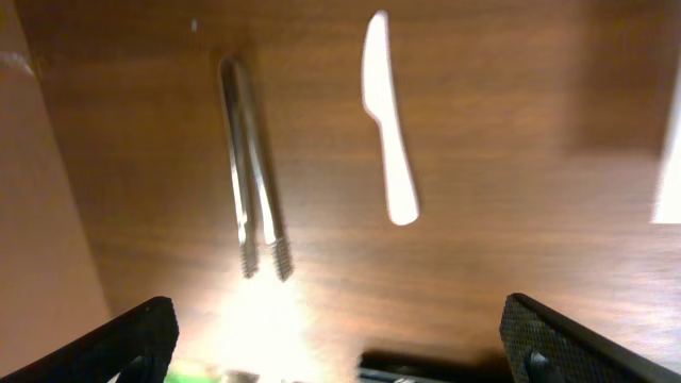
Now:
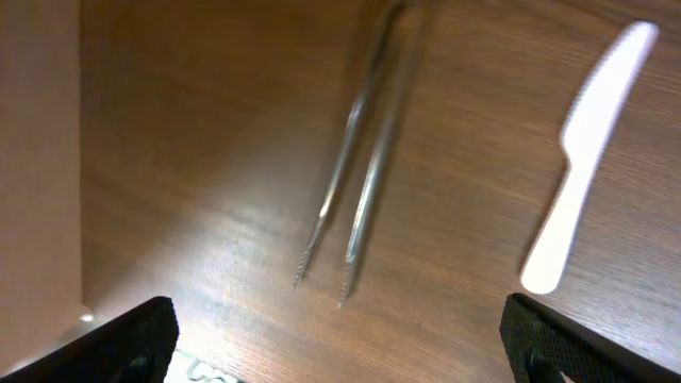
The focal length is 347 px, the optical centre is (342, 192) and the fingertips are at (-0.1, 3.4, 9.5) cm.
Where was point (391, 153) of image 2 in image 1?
[268, 158]
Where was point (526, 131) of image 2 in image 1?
[343, 110]
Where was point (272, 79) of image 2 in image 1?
[179, 135]
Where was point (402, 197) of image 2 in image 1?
[291, 186]
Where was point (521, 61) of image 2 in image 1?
[320, 65]
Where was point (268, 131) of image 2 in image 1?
[190, 172]
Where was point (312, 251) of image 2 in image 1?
[250, 248]
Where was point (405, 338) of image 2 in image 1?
[342, 294]
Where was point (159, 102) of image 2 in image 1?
[120, 177]
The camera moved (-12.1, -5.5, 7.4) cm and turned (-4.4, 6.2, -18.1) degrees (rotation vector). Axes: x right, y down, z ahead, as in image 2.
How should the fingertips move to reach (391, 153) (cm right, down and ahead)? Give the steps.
Same point in image 1: (268, 158)
Lens distortion: small
Without the rotation = (268, 158) rotated by (4.4, -6.2, 18.1) degrees = (246, 102)
Parallax in x = 246 - 391 = -145 px
Pixels from centre = 246 - 342 = -96 px
Depth = (focal length × move right - pixels from centre × move ahead) / parallax = (347 × (-12.1) - (-96) × 7.4) / (-145) = (-4198.7 - (-710.4)) / (-145) = -3488.3 / (-145) = 24.1 cm
Right of the camera = (x - centre x) × depth / focal length = (391 - 342) × 24.1 / 347 = 3.4 cm
Down from the camera = (y - centre y) × depth / focal length = (153 - 192) × 24.1 / 347 = -2.7 cm
From the fingertips = (right, down, depth) - fingertips = (3.4, -2.7, 24.1) - (-0.1, 3.4, 9.5) = (3.5, -6.1, 14.6) cm
Would closing now pinch that exact spot? no
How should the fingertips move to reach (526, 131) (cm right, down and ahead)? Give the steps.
Same point in image 1: (343, 110)
Lens distortion: small
Without the rotation = (343, 110) rotated by (4.4, -6.2, 18.1) degrees = (336, 80)
Parallax in x = 336 - 526 = -190 px
Pixels from centre = 336 - 342 = -6 px
Depth = (focal length × move right - pixels from centre × move ahead) / parallax = (347 × (-12.1) - (-6) × 7.4) / (-190) = (-4198.7 - (-44.4)) / (-190) = -4154.3 / (-190) = 21.9 cm
Right of the camera = (x - centre x) × depth / focal length = (526 - 342) × 21.9 / 347 = 11.6 cm
Down from the camera = (y - centre y) × depth / focal length = (131 - 192) × 21.9 / 347 = -3.8 cm
From the fingertips = (right, down, depth) - fingertips = (11.6, -3.8, 21.9) - (-0.1, 3.4, 9.5) = (11.7, -7.2, 12.4) cm
Would closing now pinch that exact spot? no
